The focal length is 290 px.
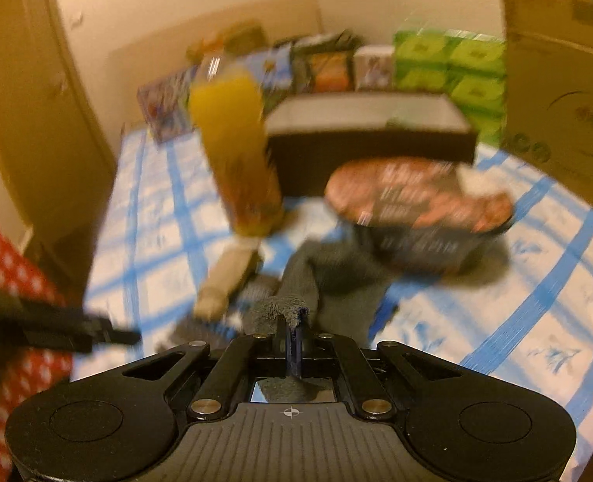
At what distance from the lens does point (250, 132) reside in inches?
12.88

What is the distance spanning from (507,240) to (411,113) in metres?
0.347

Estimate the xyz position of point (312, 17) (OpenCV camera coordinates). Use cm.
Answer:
(11.1, -150.4, 152.8)

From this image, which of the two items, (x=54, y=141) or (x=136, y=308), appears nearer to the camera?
(x=136, y=308)

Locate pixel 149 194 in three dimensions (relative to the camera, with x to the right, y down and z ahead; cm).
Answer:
(-33.8, -11.1, 60.8)

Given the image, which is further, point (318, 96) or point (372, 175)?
point (318, 96)

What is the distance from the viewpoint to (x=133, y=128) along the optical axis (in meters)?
1.293

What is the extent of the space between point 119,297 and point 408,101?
63.2 centimetres

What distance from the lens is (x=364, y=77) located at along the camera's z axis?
2.208ft

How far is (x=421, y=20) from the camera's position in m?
0.948

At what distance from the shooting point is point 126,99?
1370 millimetres

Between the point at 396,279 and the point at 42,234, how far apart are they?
2306 millimetres

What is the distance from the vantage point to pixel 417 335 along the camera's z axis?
0.831 ft

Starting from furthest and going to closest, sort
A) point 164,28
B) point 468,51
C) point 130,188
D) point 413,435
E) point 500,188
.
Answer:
point 164,28 > point 130,188 > point 468,51 > point 500,188 > point 413,435

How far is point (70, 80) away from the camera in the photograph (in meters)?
1.143

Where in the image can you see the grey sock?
(322, 279)

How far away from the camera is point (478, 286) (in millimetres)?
276

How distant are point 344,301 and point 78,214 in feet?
6.790
